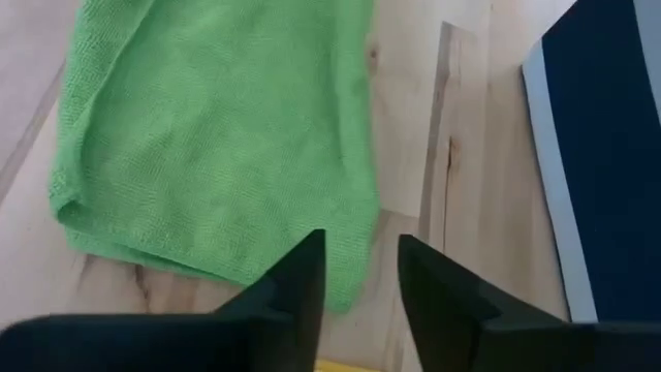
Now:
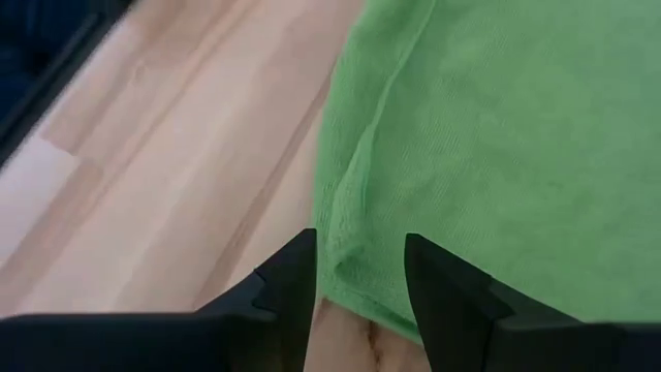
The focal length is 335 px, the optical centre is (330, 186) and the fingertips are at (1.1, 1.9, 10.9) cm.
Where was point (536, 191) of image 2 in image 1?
[265, 138]
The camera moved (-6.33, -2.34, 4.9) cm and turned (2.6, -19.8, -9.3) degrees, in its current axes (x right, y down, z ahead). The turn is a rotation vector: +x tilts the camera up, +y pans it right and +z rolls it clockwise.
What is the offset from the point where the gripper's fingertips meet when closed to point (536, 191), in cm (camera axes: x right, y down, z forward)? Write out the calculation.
Match in image 1: (265, 138)
Lens distortion: small
Without the rotation = (265, 138) rotated by (-2.6, 19.8, 9.3) degrees = (389, 153)
Shift in x = 389 − 536 = -147 px
Pixels from centre = 389 − 330 = 59 px
Depth = (focal length × move right − pixels from centre × move ahead) / shift = (335 × (-6.33) − 59 × 4.9) / (-147) = (-2120.55 − 289.1) / (-147) = -2409.65 / (-147) = 16.4 cm
Right of the camera = (x − centre x) × depth / focal length = (536 − 330) × 16.4 / 335 = 10.1 cm
Down from the camera = (y − centre y) × depth / focal length = (191 − 186) × 16.4 / 335 = 0.2 cm
From the fingertips = (right, down, depth) − fingertips = (10.1, 0.2, 16.4) − (1.1, 1.9, 10.9) = (9.0, -1.7, 5.5) cm
Would closing now pinch that exact spot? no
